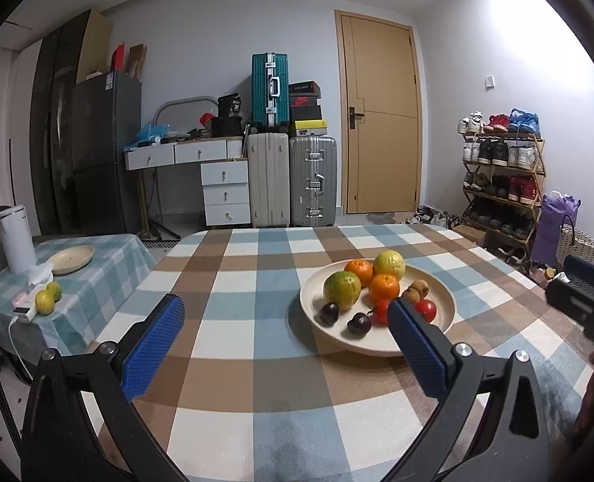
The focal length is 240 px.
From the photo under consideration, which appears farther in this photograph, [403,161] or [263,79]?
[403,161]

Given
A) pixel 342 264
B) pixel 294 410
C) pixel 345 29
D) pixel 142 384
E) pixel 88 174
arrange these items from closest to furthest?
pixel 142 384
pixel 294 410
pixel 342 264
pixel 88 174
pixel 345 29

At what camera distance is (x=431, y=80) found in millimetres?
1903

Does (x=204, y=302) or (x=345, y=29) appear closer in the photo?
(x=204, y=302)

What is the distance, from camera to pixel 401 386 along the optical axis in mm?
179

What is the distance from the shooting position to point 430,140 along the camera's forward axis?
219.7cm

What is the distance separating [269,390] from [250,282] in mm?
197

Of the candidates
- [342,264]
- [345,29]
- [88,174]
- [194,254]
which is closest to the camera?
[342,264]

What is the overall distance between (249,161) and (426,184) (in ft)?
6.374

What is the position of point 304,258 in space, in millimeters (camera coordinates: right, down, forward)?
(13, 32, 444)

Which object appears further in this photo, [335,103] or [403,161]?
[403,161]

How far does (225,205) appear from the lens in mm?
1733

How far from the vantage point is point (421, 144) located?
2.253 m

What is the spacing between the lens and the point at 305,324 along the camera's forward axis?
10.81 inches

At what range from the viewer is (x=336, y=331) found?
255 millimetres

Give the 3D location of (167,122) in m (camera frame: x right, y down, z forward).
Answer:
(-1.158, -1.051, 1.774)

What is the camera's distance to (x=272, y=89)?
1.504 m

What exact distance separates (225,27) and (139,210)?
1.921 meters

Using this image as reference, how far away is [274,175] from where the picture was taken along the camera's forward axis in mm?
1693

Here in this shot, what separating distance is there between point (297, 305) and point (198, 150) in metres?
1.597

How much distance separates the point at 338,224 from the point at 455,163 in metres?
1.313

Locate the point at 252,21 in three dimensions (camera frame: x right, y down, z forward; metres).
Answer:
(-0.399, -2.067, 1.576)

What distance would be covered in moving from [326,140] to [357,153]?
705mm
